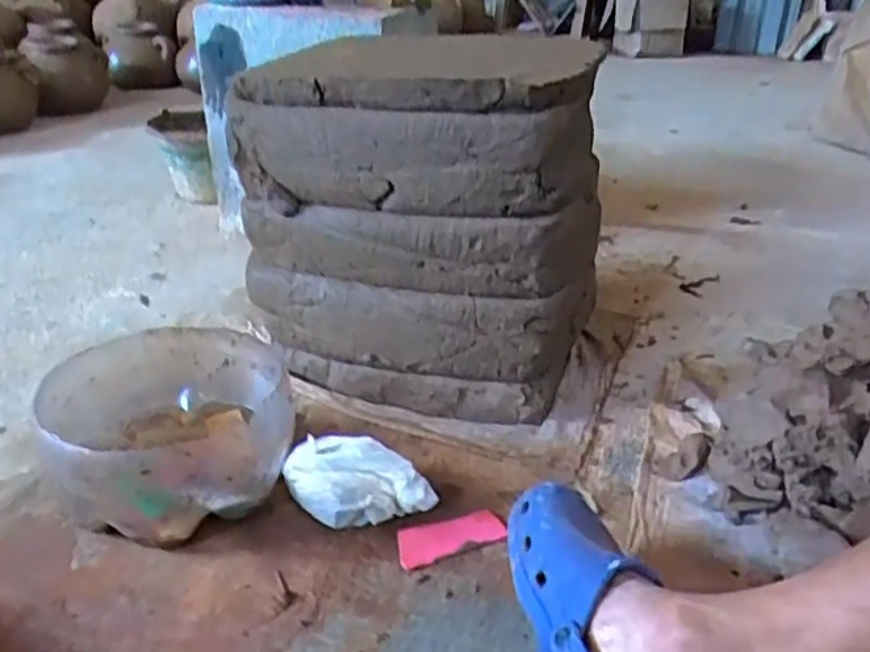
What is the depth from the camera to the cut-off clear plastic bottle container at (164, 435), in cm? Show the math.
Edges: (36, 432), (293, 432)
Physical span across the line of sight ≈ 27.4 cm
Span in pixels = 293 − 36 = 257 px
Focal length ≈ 770 px
Distance from the camera = focal length × physical span ÷ span in pixels = 770 × 27.4 ÷ 257 = 82.1 cm
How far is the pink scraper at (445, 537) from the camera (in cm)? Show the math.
Edges: (398, 552), (505, 524)
Physical span across the line of sight ≈ 10.9 cm
Span in pixels = √((505 − 398)² + (552 − 524)²) = 111 px
Distance from the camera = focal length × physical span ÷ span in pixels = 770 × 10.9 ÷ 111 = 75.6 cm
